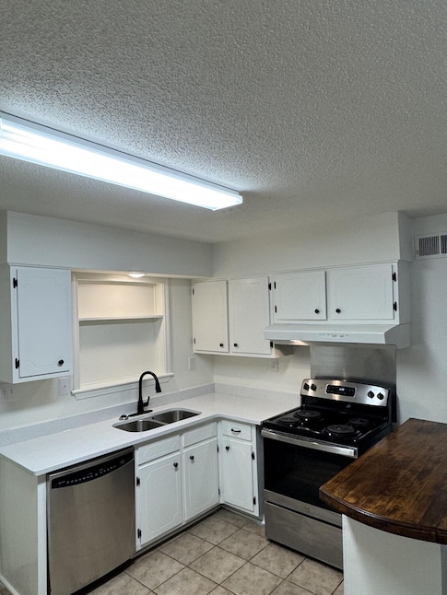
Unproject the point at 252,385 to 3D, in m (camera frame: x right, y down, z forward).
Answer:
(0.29, 0.87, 3.96)

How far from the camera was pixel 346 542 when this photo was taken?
1.93 metres

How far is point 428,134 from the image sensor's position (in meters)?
1.54

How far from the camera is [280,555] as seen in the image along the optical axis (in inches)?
111

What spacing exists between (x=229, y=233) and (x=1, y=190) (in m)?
1.71

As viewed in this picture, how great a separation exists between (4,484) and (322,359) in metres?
2.50

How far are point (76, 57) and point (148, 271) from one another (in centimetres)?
235

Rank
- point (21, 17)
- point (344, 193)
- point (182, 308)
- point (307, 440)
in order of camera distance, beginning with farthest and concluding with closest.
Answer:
point (182, 308) → point (307, 440) → point (344, 193) → point (21, 17)

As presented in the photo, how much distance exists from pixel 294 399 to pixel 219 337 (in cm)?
90

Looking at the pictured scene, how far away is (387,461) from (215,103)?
2010 mm

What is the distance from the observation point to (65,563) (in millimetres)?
2416

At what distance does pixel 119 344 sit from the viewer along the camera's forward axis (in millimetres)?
3619

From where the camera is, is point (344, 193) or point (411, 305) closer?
point (344, 193)

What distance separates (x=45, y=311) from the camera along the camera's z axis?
2.68 m

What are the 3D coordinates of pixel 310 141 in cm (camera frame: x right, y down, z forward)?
(34, -60, 159)

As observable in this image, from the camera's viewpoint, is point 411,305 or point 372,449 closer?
point 372,449

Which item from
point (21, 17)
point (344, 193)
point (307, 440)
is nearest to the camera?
point (21, 17)

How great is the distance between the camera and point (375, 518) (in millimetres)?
1624

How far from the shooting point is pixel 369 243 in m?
2.89

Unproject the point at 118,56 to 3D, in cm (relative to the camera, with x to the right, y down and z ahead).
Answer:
(-26, -60, 104)

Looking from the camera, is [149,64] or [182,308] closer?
[149,64]

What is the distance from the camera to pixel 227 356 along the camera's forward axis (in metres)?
4.19

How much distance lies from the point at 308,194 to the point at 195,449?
217cm
